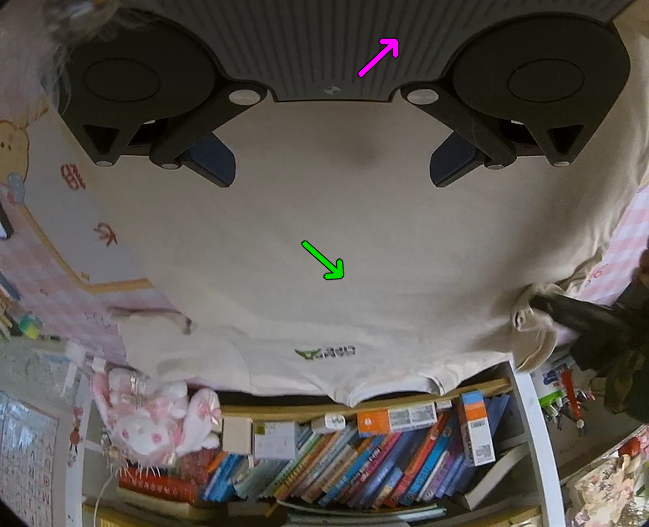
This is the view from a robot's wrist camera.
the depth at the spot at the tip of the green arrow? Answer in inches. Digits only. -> 10.4
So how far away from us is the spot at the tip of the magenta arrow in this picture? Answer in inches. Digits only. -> 1.6
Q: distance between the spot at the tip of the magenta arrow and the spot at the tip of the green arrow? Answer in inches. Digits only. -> 9.0
